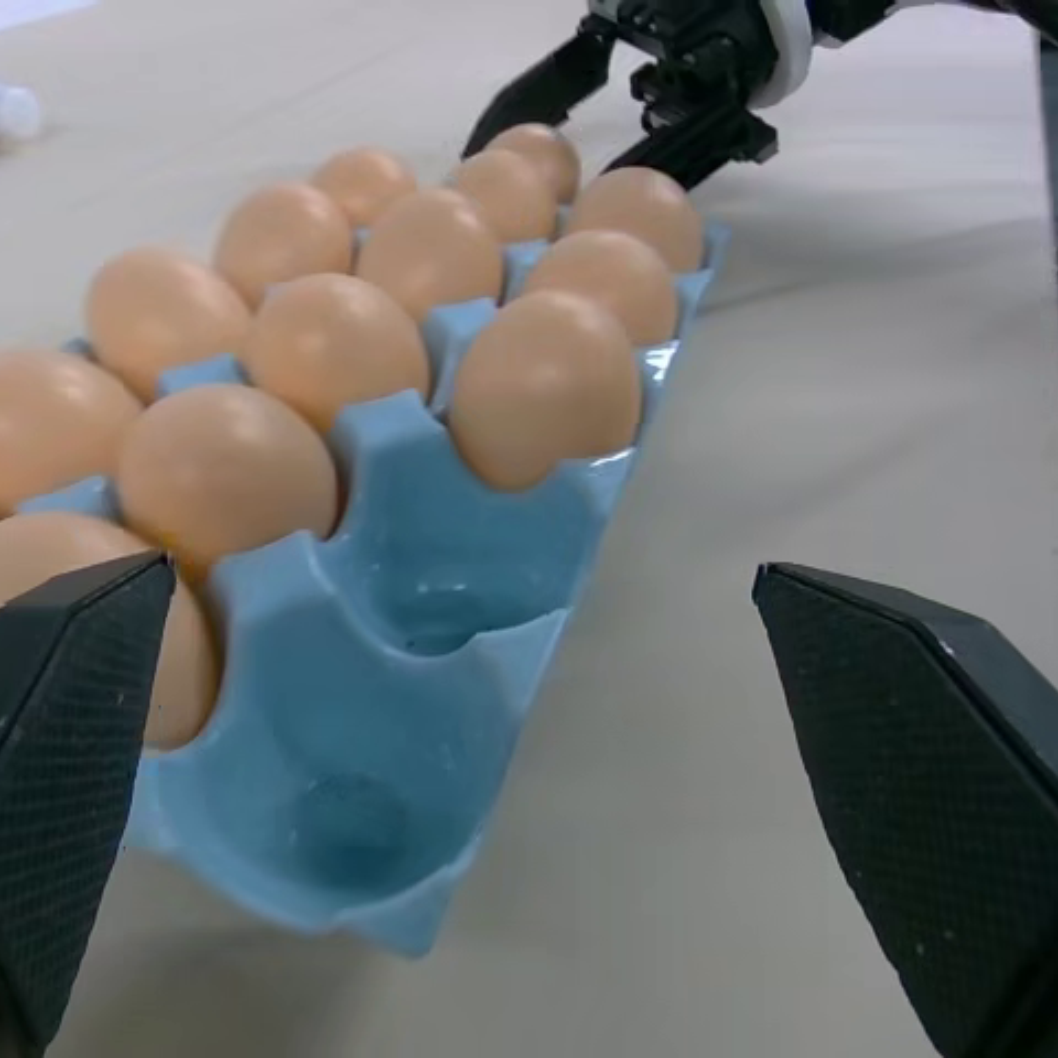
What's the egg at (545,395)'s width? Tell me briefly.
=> The true width of the egg at (545,395) is 43 millimeters.
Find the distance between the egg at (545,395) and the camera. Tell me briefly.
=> The egg at (545,395) sits 180 millimeters from the camera.
